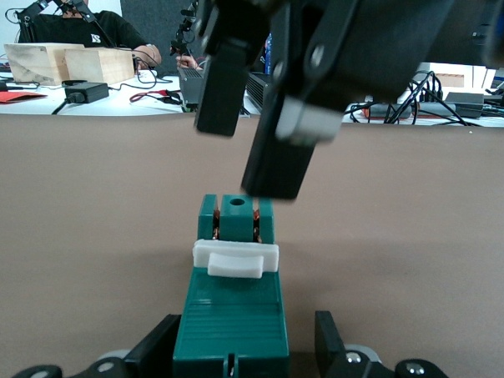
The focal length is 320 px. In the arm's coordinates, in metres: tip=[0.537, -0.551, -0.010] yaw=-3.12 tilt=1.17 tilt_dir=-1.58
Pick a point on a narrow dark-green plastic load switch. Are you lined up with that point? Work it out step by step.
Narrow dark-green plastic load switch: pixel (231, 314)
Going straight down, the gripper lands at: (249, 326)
Error right in the image: about -0.006 m
Error up in the image: about -0.022 m (as if seen from straight overhead; perspective puts the point's pixel above the landing spot)
Image right, in the arm's axes = (cos(yaw), sin(yaw)) = (cos(-3.12), sin(-3.12)) = (-1.000, -0.022)
Image up, in the arm's axes = (-sin(yaw), cos(yaw)) = (0.022, -1.000)
Move = error right * image right + error up * image up = -0.006 * (-1.000, -0.022) + (-0.022) * (0.022, -1.000) = (0.006, 0.022) m
Goal = tip + move = (0.537, -0.551) + (0.006, 0.022) = (0.543, -0.529) m
Length of the move = sqrt(0.006^2 + 0.022^2) = 0.023 m
Lined up (within 0.02 m)? 0.023 >= 0.02, so no
